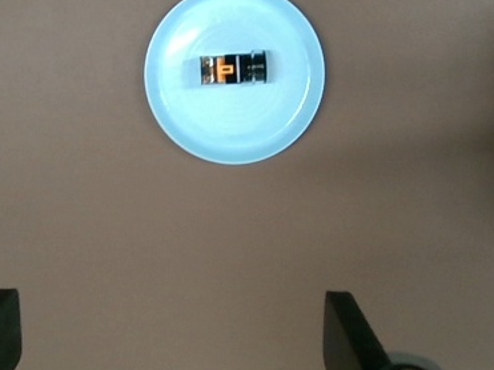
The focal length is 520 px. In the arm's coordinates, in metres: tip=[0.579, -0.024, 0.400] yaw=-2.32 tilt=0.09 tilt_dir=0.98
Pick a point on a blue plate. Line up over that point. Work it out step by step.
Blue plate: at (241, 124)
Going straight down, the gripper lands at: (230, 144)
Offset right in the picture ≈ 0.012 m
Offset up in the picture ≈ 0.021 m
Picture right, in the arm's axes = (cos(yaw), sin(yaw)) = (cos(-2.32), sin(-2.32)) = (-0.681, -0.732)
Picture up, in the arm's axes = (-sin(yaw), cos(yaw)) = (0.732, -0.681)
Move = offset right × picture right + offset up × picture up = 0.012 × (-0.681, -0.732) + 0.021 × (0.732, -0.681) = (0.007, -0.023) m
Target = tip + move = (0.579, -0.024) + (0.007, -0.023) = (0.586, -0.047) m
Distance to move = √(0.007² + (-0.023)²) = 0.024 m
Lined up to begin with (within 0.02 m)? 0.024 ≥ 0.02, so no
